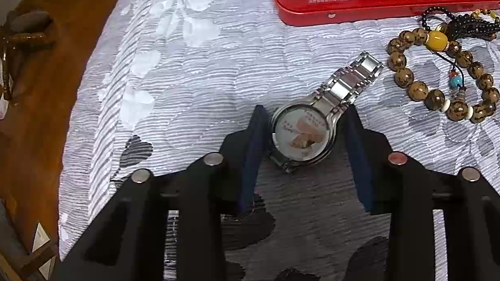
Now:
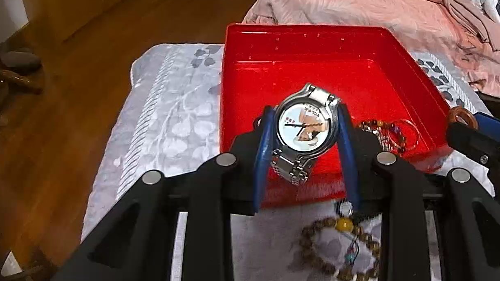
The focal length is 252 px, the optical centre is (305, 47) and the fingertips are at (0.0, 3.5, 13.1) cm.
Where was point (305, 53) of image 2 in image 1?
out of view
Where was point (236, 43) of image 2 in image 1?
out of view
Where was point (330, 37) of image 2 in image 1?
out of view
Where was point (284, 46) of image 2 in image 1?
out of view
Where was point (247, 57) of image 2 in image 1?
out of view
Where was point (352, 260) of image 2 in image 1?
[461, 85]
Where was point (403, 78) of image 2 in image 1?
out of view
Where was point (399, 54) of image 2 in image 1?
out of view
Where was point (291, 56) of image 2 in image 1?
out of view
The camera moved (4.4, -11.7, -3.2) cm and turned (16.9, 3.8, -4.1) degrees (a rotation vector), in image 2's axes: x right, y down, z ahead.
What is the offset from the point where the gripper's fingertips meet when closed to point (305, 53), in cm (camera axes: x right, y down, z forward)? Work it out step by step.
Same point in image 1: out of view, so can't triangulate
Estimated depth ≈ 39.0 cm
Right of the camera = (x − centre x) × depth / focal length = (305 − 305) × 39.0 / 252 = 0.0 cm
Down from the camera = (y − centre y) × depth / focal length = (53 − 47) × 39.0 / 252 = 0.9 cm
From the fingertips = (right, down, depth) − fingertips = (0.0, 0.9, 39.0) − (0.0, 3.5, 13.1) = (0.0, -2.6, 25.9) cm
Between the fingers? no
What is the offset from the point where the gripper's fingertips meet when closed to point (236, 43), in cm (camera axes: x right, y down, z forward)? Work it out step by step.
Same point in image 1: out of view, so can't triangulate
Estimated depth ≈ 34.9 cm
Right of the camera ≈ -9.8 cm
Down from the camera ≈ -0.5 cm
From the fingertips = (right, down, depth) − fingertips = (-9.8, -0.5, 34.9) − (0.0, 3.5, 13.1) = (-9.8, -4.0, 21.8) cm
Between the fingers? no
